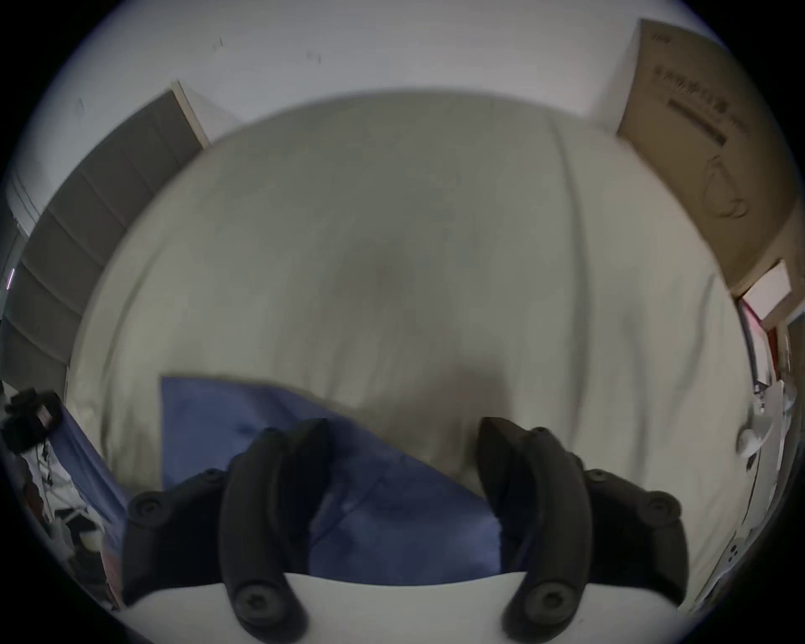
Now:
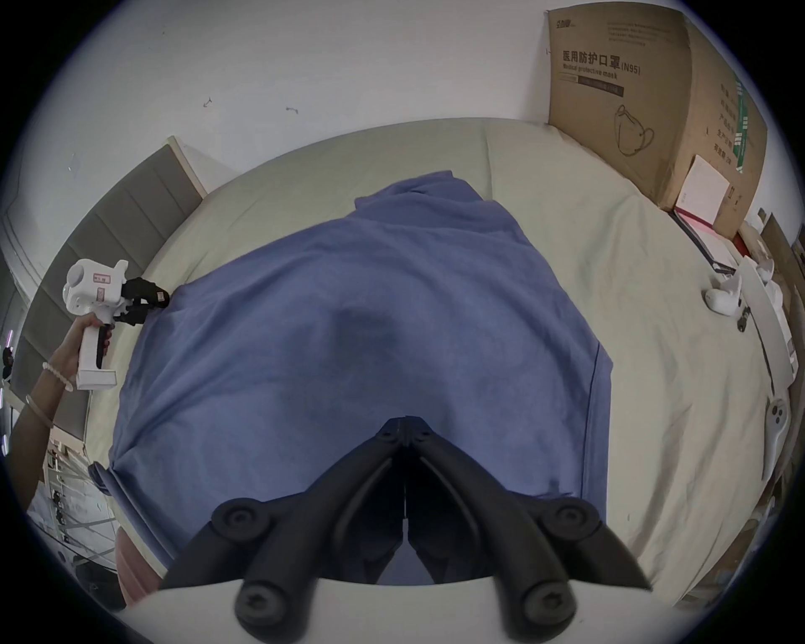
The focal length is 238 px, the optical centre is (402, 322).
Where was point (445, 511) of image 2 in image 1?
on the gripper
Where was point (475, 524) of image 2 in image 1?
on the gripper
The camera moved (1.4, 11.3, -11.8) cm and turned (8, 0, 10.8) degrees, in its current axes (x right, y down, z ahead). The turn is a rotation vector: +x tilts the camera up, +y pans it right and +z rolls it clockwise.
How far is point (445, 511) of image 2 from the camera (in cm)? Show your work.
Same point in image 1: it moves with the camera, so can't triangulate
Depth ≈ 6.1 cm
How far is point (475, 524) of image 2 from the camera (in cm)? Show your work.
Same point in image 1: it moves with the camera, so can't triangulate
Depth ≈ 4.5 cm
